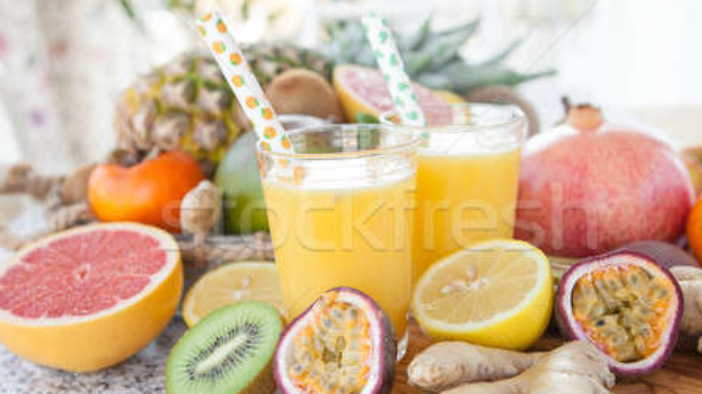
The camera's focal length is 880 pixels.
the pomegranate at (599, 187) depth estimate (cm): 54
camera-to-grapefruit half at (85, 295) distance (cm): 45
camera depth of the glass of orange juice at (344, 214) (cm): 43
